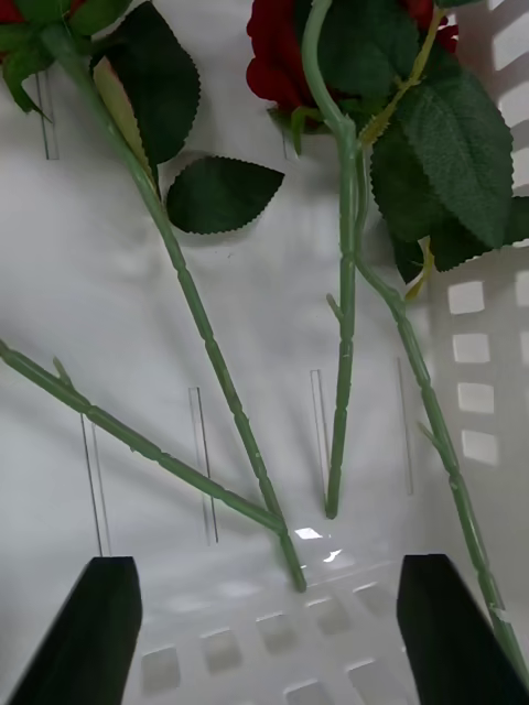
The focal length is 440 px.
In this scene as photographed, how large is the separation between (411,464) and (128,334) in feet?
0.526

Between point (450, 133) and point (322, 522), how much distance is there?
0.584 ft

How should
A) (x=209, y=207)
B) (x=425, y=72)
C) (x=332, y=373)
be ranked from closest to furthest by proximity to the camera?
(x=425, y=72) → (x=209, y=207) → (x=332, y=373)

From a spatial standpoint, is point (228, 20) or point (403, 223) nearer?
point (403, 223)

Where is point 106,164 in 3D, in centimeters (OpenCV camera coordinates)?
(-6.6, -8.3, 18.8)

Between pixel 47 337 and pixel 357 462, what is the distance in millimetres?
158

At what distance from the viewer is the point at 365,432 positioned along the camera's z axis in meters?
0.224

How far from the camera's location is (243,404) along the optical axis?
20.5cm

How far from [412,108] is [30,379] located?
17.6cm

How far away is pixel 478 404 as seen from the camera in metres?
0.214

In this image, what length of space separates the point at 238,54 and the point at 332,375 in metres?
0.161

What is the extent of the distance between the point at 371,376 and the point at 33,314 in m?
0.162

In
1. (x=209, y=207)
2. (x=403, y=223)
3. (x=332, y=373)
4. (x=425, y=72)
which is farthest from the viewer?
(x=332, y=373)

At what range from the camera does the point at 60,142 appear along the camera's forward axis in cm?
18.3

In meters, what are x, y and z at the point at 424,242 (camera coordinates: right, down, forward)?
(0.072, -0.048, 0.187)

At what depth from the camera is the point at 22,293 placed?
0.586ft

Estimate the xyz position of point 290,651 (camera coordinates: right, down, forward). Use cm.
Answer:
(1.3, 12.3, 17.7)

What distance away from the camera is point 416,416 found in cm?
23.3

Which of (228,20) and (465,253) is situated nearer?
(465,253)

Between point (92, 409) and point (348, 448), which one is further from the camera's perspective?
point (348, 448)

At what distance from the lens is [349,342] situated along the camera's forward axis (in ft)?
0.724

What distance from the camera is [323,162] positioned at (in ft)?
0.709

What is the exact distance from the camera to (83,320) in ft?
0.609
